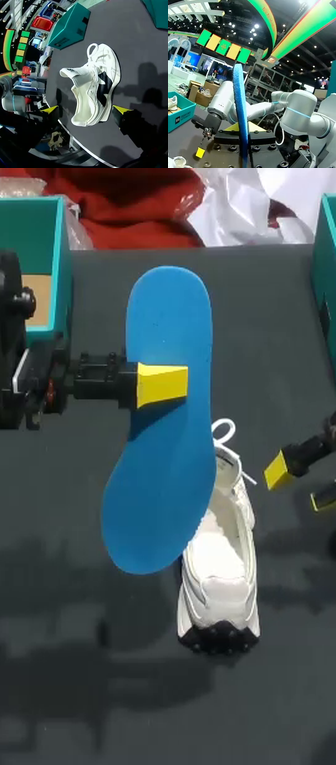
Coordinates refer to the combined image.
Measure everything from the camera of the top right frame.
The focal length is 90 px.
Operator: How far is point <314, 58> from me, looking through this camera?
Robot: It's roughly 532 centimetres from the lens.
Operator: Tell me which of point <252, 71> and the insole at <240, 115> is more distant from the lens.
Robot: Point <252, 71>.
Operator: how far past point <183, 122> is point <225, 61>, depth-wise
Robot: About 633 centimetres.
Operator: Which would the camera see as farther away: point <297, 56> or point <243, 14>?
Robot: Probably point <297, 56>.
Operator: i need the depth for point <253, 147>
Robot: Approximately 7 centimetres.
